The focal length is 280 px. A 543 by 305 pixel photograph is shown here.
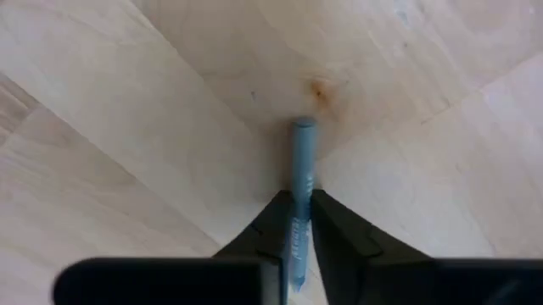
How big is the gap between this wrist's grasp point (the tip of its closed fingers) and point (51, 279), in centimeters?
10.5

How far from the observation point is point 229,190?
0.296ft

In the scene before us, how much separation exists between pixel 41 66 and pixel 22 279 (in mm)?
93

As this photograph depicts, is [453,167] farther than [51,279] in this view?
No

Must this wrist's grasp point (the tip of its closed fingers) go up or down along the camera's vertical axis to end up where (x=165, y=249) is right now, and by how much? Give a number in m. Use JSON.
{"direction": "down", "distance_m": 0.018}

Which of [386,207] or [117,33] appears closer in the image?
[117,33]

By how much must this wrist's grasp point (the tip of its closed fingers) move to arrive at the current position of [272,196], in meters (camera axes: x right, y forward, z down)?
(-0.010, -0.017, -0.004)

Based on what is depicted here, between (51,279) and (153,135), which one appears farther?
(51,279)

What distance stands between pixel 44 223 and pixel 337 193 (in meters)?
0.102

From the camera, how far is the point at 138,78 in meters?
0.071

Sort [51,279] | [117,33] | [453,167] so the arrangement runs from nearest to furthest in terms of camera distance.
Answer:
[117,33], [453,167], [51,279]

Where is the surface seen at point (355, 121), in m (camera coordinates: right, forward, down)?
(0.024, 0.079, -0.009)

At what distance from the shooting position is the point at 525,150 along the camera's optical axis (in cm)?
8.6

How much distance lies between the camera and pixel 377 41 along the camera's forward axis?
0.068 metres

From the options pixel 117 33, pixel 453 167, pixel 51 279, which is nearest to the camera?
pixel 117 33

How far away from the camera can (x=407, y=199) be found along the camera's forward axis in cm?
9.5

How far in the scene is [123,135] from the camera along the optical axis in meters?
0.079

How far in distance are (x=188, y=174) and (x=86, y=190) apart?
0.114 ft

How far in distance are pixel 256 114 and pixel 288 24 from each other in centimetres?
2.5

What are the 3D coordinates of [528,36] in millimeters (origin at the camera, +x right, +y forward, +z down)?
(65, 69, -30)

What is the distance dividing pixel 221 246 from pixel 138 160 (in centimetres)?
4.4

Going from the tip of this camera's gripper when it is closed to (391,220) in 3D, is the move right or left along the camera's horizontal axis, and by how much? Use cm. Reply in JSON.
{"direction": "right", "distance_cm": 3.3}

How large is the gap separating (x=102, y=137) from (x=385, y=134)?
83mm

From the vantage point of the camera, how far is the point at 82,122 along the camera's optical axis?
7.7 cm

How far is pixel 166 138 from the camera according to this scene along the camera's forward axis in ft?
0.263

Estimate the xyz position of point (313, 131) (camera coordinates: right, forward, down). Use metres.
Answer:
(0.012, 0.079, -0.006)

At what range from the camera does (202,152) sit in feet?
0.272
